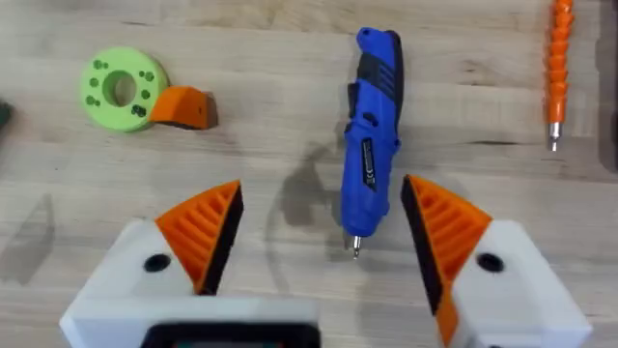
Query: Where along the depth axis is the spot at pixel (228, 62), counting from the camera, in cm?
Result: 38.6 cm
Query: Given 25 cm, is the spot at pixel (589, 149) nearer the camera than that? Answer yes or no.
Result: No
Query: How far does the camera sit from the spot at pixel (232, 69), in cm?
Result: 38.5 cm
